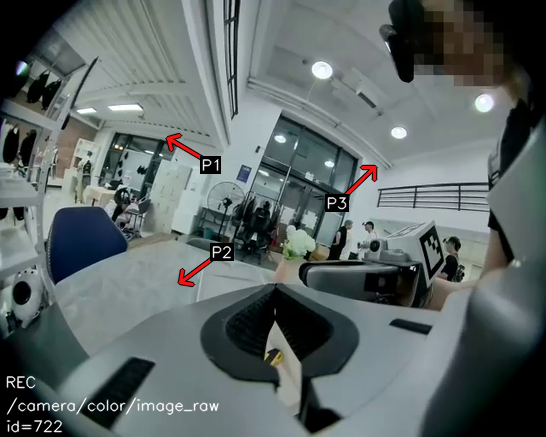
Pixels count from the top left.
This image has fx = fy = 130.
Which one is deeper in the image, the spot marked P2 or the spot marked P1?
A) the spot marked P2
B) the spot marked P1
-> B
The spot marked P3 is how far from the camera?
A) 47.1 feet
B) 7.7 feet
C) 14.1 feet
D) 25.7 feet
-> C
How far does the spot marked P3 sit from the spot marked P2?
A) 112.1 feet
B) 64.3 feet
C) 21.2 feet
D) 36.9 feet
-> C
